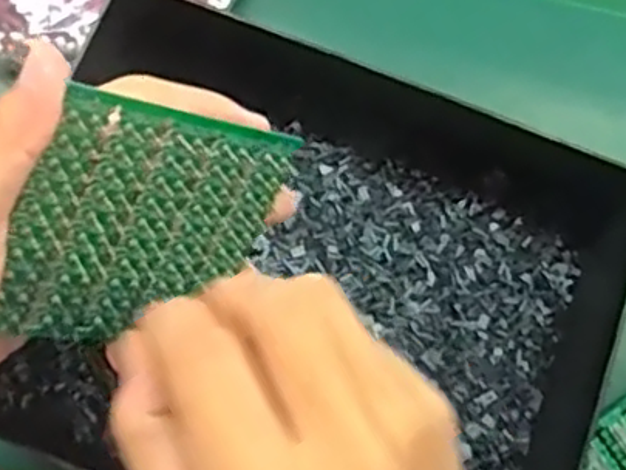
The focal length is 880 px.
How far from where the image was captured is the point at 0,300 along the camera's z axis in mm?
259

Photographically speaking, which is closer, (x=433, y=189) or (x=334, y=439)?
(x=334, y=439)

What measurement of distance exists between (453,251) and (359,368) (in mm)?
176

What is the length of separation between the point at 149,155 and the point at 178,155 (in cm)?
1.0

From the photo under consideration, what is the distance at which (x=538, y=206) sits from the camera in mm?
397

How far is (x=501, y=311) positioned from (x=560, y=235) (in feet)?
0.155

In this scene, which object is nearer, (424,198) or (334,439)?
(334,439)

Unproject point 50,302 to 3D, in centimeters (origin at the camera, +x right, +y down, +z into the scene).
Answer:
(-8.1, 2.0, 27.0)

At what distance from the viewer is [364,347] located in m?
0.230

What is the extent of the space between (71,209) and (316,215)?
14.3 centimetres

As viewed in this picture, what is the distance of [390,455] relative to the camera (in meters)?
0.205

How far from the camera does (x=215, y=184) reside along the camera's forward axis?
28.3 centimetres

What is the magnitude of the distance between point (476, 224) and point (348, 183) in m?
0.060

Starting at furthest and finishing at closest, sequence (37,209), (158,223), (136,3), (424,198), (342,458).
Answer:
(424,198) → (136,3) → (158,223) → (37,209) → (342,458)

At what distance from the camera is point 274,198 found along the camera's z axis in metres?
0.301

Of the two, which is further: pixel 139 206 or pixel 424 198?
pixel 424 198

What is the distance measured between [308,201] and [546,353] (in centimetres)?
12.3

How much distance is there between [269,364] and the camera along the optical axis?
0.218 m

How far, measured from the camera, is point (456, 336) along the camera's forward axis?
14.96 inches

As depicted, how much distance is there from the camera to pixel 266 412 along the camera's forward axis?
21.3 centimetres

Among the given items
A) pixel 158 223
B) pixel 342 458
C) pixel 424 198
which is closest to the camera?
pixel 342 458

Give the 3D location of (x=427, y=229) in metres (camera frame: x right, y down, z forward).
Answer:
(0.051, -0.003, 0.389)

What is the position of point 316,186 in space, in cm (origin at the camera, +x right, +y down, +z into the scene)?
(0.1, -2.2, 38.4)
